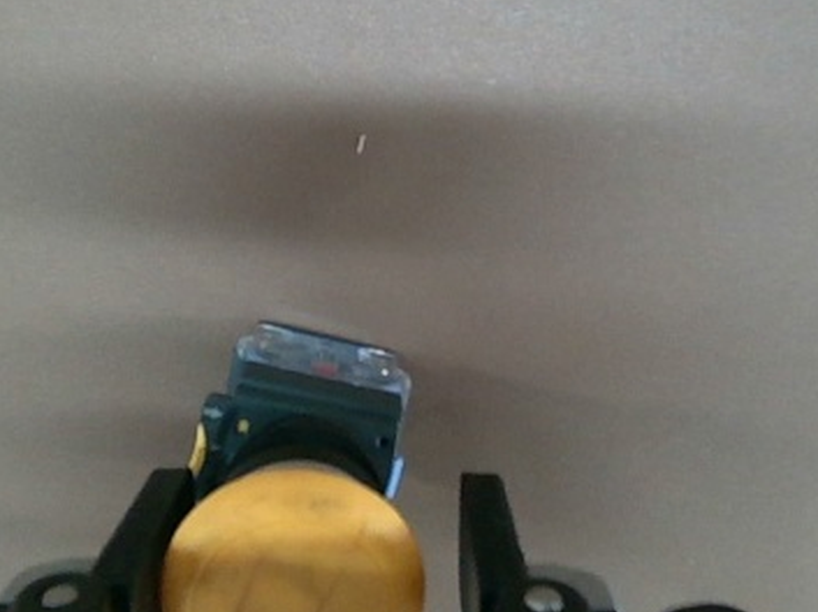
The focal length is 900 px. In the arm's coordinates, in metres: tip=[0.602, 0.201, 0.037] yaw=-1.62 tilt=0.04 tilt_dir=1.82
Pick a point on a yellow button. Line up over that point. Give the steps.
Yellow button: pixel (295, 589)
Where the gripper would land: (331, 524)
Gap right in the image ≈ -0.001 m
Gap up in the image ≈ 0.009 m (as if seen from straight overhead; perspective puts the point's pixel below the landing spot)
Image right, in the arm's axes = (cos(yaw), sin(yaw)) = (cos(-1.62), sin(-1.62)) = (-0.049, -0.999)
Image up, in the arm's axes = (-sin(yaw), cos(yaw)) = (0.999, -0.049)
Move = gap right × image right + gap up × image up = -0.001 × (-0.049, -0.999) + 0.009 × (0.999, -0.049) = (0.009, 0.001) m
New position = tip + move = (0.602, 0.201) + (0.009, 0.001) = (0.611, 0.202) m
Distance to move = √(0.009² + 0.001²) = 0.009 m
Lined up before the move (within 0.02 m)? 0.009 < 0.02, so yes
